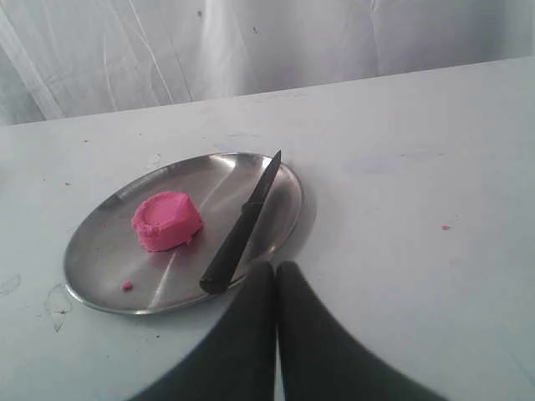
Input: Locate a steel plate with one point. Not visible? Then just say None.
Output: x=100, y=251
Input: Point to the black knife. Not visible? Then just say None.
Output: x=242, y=225
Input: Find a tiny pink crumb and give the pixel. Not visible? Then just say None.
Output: x=125, y=286
